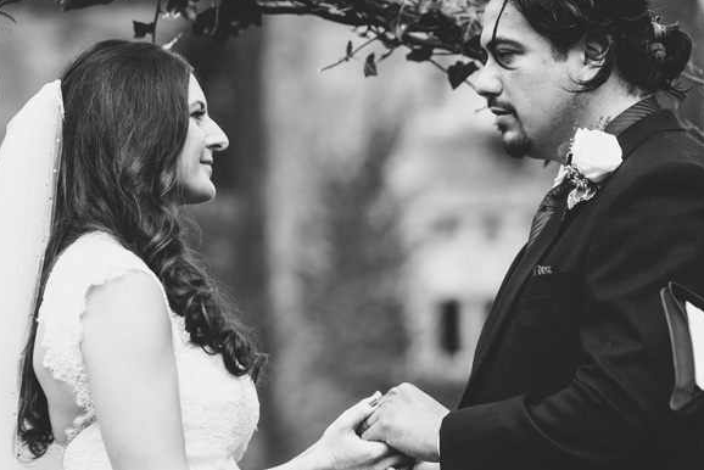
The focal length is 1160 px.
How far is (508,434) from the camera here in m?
2.94

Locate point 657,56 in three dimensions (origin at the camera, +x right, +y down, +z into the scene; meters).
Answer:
(0.90, -0.52, 3.39)

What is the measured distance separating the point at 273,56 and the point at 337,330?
519cm

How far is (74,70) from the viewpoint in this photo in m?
3.58

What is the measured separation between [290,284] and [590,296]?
15.7 metres

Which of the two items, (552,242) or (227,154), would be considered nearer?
(552,242)

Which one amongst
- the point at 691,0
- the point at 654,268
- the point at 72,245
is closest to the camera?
the point at 654,268

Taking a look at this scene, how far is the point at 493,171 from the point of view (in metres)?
19.9

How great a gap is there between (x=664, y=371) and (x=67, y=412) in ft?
5.41

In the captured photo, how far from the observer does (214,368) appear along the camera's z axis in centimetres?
338

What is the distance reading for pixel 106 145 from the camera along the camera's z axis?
3442 mm

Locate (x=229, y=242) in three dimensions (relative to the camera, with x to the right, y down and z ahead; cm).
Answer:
(-198, 13, 1873)

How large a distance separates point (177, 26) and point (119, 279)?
15.4 metres

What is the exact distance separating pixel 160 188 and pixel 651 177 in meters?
1.44

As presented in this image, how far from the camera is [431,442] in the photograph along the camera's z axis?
3.18m

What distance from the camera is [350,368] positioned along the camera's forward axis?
1689cm

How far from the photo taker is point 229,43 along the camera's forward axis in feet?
63.2

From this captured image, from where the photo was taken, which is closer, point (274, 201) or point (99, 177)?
point (99, 177)

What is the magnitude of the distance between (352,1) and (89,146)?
121 centimetres

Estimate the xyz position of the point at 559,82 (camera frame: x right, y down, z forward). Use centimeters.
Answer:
(60, -44, 334)

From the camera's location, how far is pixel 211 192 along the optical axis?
3.61m

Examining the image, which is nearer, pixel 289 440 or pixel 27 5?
pixel 289 440

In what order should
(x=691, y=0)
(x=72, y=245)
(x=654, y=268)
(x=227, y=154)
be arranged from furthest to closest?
1. (x=227, y=154)
2. (x=691, y=0)
3. (x=72, y=245)
4. (x=654, y=268)
